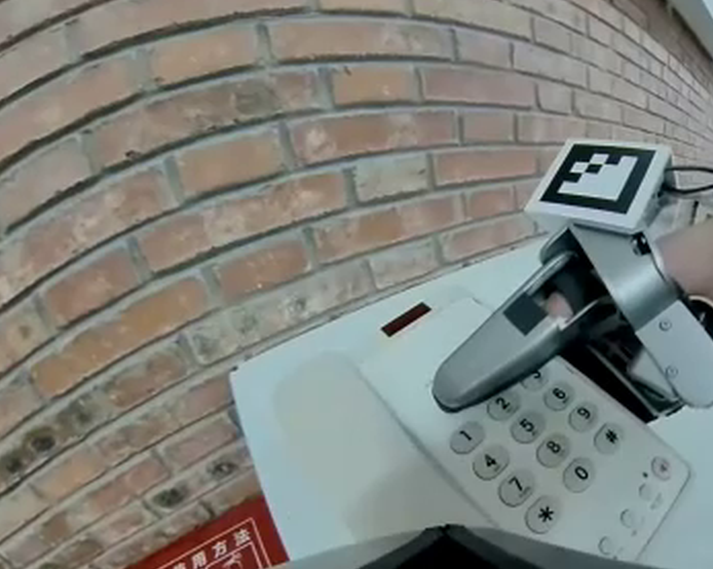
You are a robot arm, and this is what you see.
**Question:** Which is further into the scene, the spot at pixel column 214, row 144 or the spot at pixel column 687, row 526?
**Answer:** the spot at pixel column 214, row 144

**Question:** Camera-to-spot at pixel column 687, row 148 range? No need to be exact.
**Answer:** roughly 85 centimetres

**Question:** Could you estimate how far the spot at pixel column 564, row 259 is from the camera? No need to be exact.
**Answer:** roughly 14 centimetres

**Question:** the depth at the spot at pixel column 564, row 339? No need to be exact.
**Answer:** roughly 13 centimetres

**Question:** What margin of depth does the spot at pixel column 241, row 403 have over the spot at pixel column 664, row 352? No need to be exact.
**Answer:** roughly 22 centimetres

